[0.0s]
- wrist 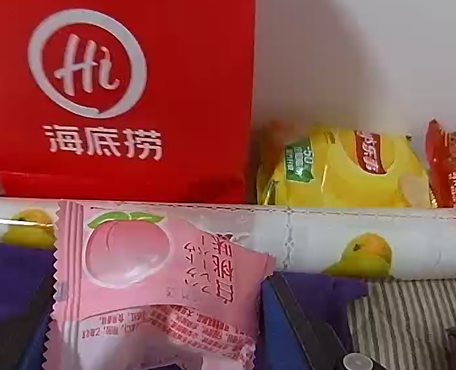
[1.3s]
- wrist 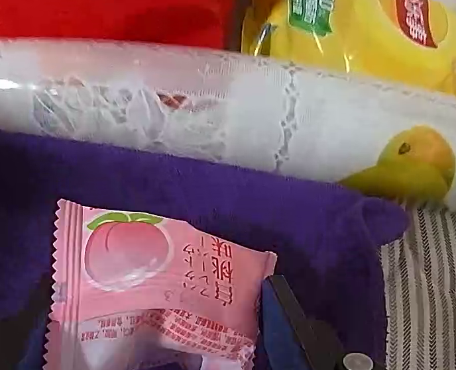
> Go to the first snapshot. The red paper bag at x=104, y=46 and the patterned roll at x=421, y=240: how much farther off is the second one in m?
0.042 m
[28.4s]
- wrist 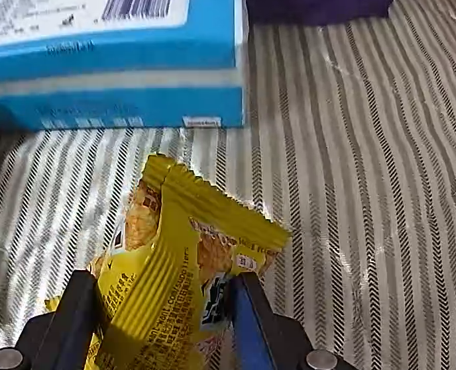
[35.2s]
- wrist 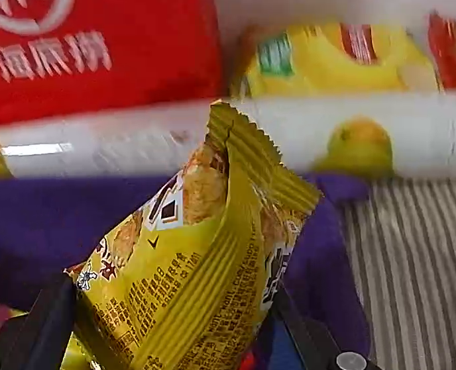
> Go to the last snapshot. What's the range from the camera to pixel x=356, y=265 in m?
0.232 m
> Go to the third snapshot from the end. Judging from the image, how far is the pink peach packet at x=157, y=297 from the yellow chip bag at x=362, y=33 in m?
0.183 m
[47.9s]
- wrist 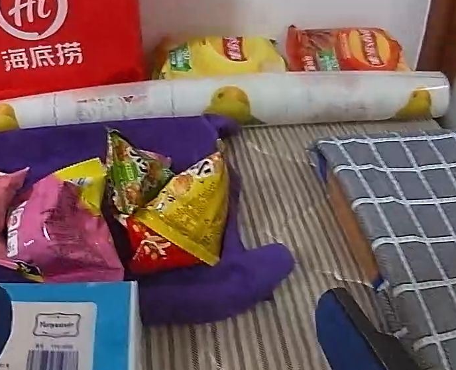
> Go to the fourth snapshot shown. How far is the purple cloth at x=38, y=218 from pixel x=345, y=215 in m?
0.202 m
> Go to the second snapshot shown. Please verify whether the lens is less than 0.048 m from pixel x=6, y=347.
no
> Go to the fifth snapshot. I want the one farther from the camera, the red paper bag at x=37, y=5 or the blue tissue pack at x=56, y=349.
the red paper bag
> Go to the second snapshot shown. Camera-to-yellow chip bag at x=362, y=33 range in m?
0.207 m
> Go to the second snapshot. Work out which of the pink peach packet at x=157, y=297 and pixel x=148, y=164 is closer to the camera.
the pink peach packet at x=157, y=297
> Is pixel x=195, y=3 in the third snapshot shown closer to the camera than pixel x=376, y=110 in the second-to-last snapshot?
yes
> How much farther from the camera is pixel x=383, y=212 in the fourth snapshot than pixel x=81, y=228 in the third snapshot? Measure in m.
0.083 m
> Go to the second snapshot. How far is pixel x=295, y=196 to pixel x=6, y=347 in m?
0.115 m
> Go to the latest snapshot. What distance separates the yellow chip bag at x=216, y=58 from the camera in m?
0.488 m
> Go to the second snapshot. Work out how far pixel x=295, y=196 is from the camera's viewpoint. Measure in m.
0.156 m
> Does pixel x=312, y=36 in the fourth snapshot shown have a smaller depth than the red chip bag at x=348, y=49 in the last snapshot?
yes
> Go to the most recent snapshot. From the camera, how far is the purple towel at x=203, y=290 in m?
0.262 m
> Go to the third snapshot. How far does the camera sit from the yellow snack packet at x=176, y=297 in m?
0.095 m
